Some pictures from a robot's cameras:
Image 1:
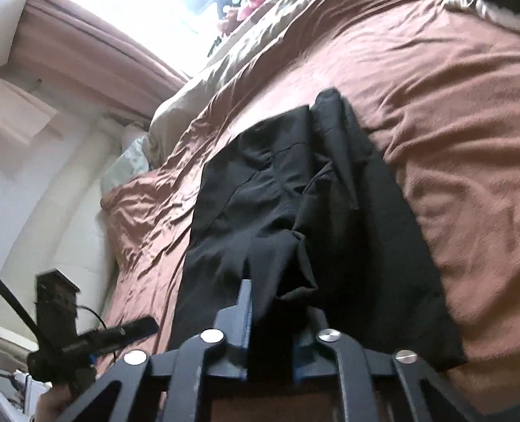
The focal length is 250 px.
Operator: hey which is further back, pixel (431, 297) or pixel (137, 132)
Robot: pixel (137, 132)
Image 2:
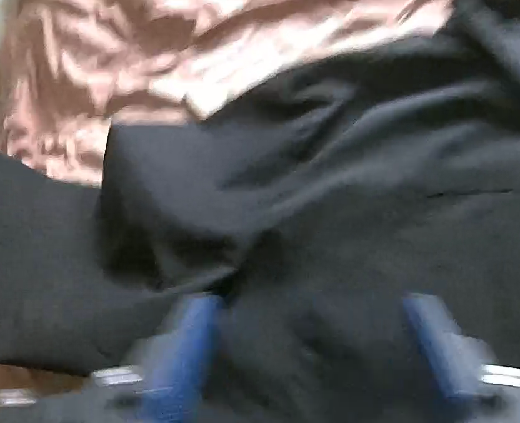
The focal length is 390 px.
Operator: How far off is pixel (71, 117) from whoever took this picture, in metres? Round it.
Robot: about 0.5 m
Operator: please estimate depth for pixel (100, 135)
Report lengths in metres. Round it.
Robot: about 0.4 m
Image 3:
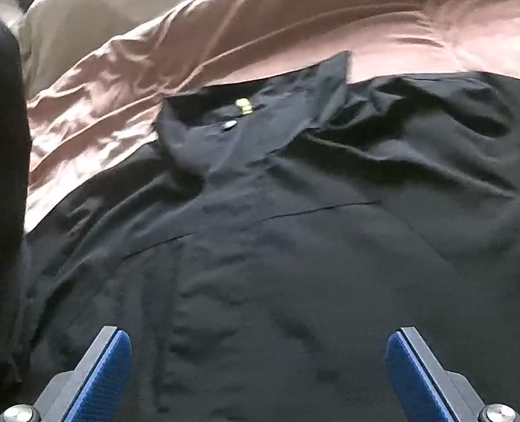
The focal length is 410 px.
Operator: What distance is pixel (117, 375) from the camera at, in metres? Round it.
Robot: about 0.1 m
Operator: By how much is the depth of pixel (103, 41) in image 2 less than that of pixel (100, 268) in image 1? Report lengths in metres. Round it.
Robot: 0.6 m
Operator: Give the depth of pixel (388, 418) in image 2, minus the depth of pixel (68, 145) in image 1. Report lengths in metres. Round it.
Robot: -1.3 m
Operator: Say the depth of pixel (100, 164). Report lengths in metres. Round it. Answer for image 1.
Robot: about 1.5 m
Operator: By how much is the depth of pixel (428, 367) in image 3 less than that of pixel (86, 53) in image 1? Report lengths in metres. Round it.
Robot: 1.1 m
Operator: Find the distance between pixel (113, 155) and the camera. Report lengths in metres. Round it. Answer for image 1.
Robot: about 1.6 m
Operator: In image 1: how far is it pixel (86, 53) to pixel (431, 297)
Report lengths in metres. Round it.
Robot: about 2.0 m
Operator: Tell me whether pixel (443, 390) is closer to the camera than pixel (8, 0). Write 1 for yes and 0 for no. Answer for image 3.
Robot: 1
